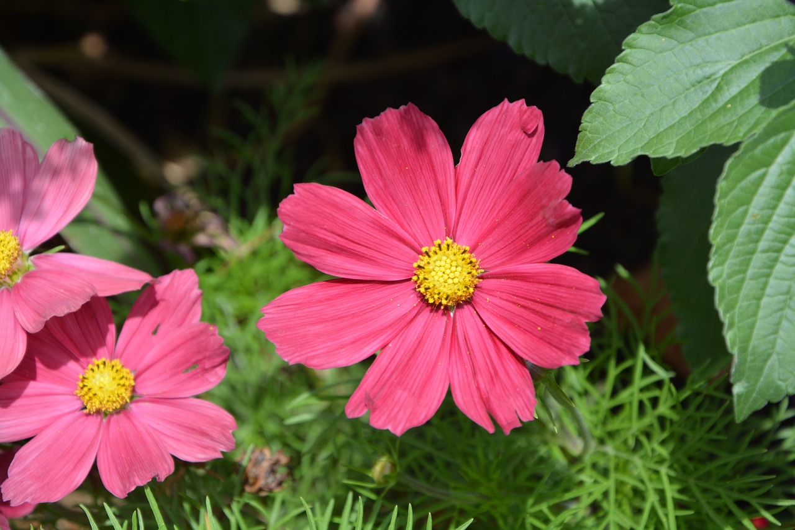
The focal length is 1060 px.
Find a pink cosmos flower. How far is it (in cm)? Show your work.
Location: (440, 271)
Opposite edges: (346, 411), (542, 125)
Size in pixels = sqrt((542 - 346)^2 + (411 - 125)^2) = 347 px
True size ≈ 7.1 cm
Distance from the camera = focal length * true size / size in pixels = 1060 * 7.1 / 347 = 21.7 cm
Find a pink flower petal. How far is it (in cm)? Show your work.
Location: (338, 320)
Opposite edges: (264, 333), (423, 303)
Size in pixels = sqrt((423 - 264)^2 + (333 - 303)^2) = 162 px
True size ≈ 3.3 cm
Distance from the camera = focal length * true size / size in pixels = 1060 * 3.3 / 162 = 21.6 cm
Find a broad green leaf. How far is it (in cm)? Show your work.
Location: (692, 258)
Opposite edges: (687, 164), (698, 374)
Size in pixels = sqrt((698 - 687)^2 + (374 - 164)^2) = 210 px
True size ≈ 5.1 cm
Distance from the camera = focal length * true size / size in pixels = 1060 * 5.1 / 210 = 25.7 cm
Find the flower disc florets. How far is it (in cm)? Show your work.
Location: (446, 273)
Opposite edges: (433, 305), (458, 244)
Size in pixels = sqrt((458 - 433)^2 + (305 - 244)^2) = 66 px
True size ≈ 1.4 cm
Distance from the camera = focal length * true size / size in pixels = 1060 * 1.4 / 66 = 22.5 cm
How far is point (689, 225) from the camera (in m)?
0.259
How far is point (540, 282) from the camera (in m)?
0.209
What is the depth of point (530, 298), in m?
0.211
